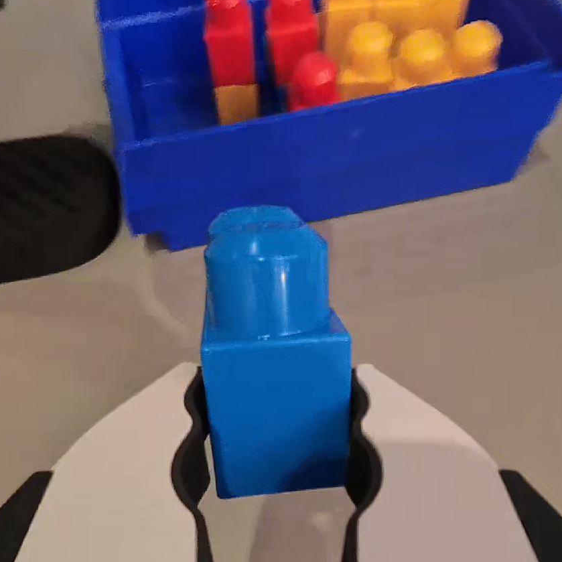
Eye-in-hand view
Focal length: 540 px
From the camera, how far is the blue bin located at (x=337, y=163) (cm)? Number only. 37.2
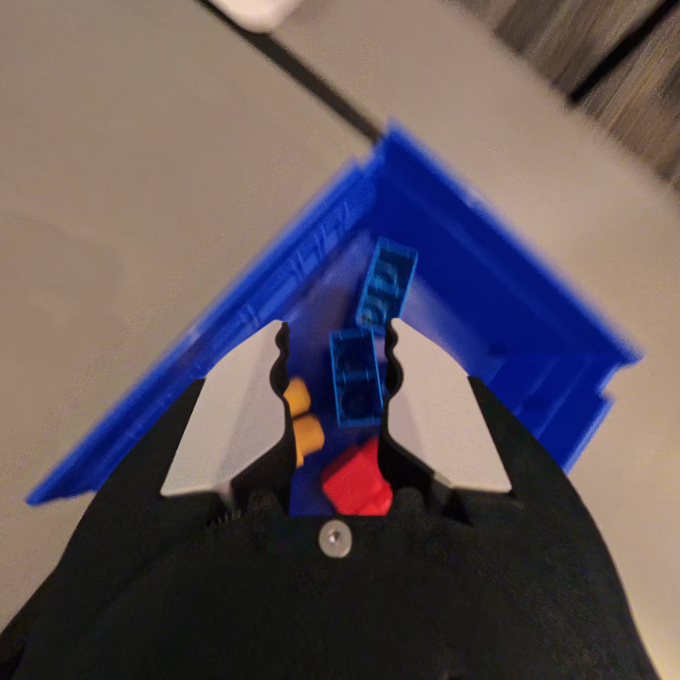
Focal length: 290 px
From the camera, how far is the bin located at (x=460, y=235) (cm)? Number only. 20.1
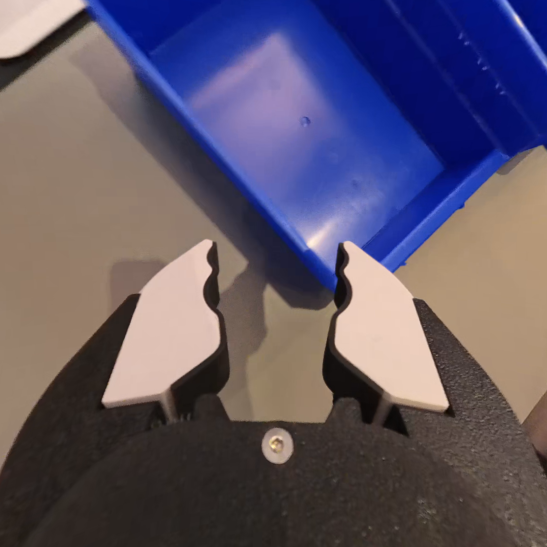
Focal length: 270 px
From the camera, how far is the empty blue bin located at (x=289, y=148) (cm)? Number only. 24.9
